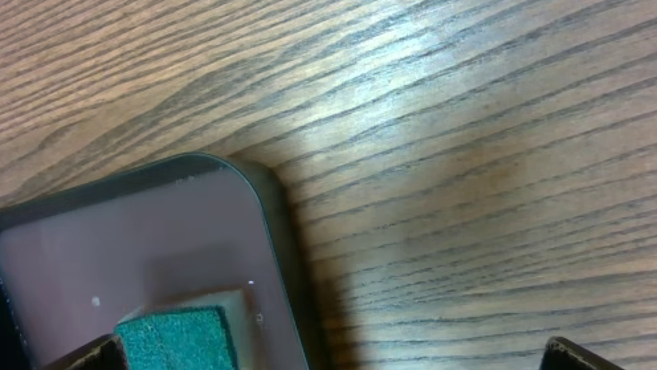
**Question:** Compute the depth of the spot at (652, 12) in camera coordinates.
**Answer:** Its depth is about 0.148 meters.

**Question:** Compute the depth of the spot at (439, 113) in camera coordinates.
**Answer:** Its depth is about 0.170 meters.

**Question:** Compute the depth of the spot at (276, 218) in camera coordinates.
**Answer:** Its depth is about 0.175 meters.

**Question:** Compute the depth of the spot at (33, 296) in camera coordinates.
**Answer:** Its depth is about 0.227 meters.

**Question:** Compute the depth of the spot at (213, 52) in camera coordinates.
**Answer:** Its depth is about 0.186 meters.

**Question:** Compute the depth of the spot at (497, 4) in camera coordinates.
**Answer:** Its depth is about 0.159 meters.

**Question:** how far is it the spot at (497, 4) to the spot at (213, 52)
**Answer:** They're about 0.115 meters apart.

